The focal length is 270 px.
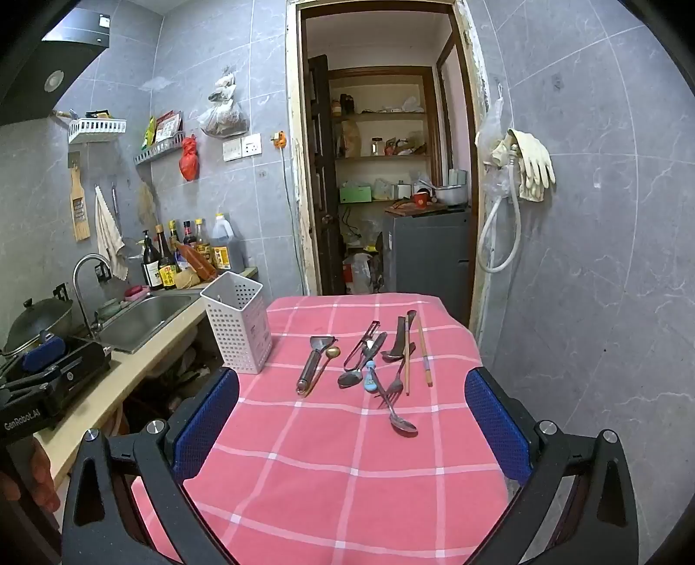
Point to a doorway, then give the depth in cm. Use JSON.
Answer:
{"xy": [382, 173], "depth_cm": 211.6}

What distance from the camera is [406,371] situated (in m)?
0.422

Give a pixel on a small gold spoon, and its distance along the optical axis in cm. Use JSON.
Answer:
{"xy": [330, 354], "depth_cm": 50.6}

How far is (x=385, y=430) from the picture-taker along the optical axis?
12.84 inches

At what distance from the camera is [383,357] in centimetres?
48.3

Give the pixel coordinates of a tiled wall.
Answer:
(608, 283)

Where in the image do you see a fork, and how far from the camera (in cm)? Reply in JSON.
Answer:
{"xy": [398, 378], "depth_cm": 41.2}

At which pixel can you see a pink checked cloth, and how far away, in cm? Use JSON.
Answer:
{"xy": [339, 469], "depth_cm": 26.8}

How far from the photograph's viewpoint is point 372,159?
207.9 centimetres

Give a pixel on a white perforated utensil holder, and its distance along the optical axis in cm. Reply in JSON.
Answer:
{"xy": [238, 323], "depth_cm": 42.0}

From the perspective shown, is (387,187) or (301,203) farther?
(387,187)

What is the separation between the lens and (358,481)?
0.821 feet

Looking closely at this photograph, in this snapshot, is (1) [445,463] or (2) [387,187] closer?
(1) [445,463]

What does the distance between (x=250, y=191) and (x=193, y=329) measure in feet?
1.926

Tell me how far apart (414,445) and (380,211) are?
6.804 feet

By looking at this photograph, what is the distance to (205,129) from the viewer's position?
0.774 meters

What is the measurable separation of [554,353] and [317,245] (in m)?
0.976

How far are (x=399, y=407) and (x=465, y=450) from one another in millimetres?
122

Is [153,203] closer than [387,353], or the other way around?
[387,353]

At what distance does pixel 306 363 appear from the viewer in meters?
0.479

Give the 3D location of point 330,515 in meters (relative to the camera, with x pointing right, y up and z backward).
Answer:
(-0.019, -0.230, -0.206)

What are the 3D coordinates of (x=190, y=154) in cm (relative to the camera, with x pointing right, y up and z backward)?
(-65.1, 56.9, -84.7)

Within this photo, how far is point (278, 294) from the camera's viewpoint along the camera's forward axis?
1119mm
